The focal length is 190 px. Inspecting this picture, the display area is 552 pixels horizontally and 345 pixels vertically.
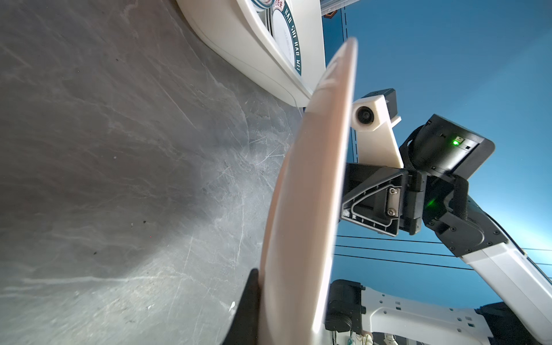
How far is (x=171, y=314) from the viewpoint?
18.5 cm

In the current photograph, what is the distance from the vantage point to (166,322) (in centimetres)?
18.0

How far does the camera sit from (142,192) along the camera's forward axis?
168mm

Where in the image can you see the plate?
[308, 179]

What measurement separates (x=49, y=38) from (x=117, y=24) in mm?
52

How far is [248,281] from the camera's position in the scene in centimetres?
8.1

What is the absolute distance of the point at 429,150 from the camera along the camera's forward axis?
0.789 ft

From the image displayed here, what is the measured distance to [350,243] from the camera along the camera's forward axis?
0.722m

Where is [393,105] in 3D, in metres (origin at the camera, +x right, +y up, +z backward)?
(0.136, 0.066, -0.211)

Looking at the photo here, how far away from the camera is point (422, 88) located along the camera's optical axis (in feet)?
1.883

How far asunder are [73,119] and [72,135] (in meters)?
0.011

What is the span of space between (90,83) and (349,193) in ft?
0.735

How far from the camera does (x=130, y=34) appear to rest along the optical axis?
6.59 inches

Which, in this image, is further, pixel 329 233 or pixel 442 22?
pixel 442 22

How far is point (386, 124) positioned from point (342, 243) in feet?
2.092

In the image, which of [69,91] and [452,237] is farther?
[452,237]

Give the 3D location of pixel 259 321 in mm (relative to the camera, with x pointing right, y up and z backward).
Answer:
(-3, -47, -63)

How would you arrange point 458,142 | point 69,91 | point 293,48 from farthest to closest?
point 293,48, point 458,142, point 69,91
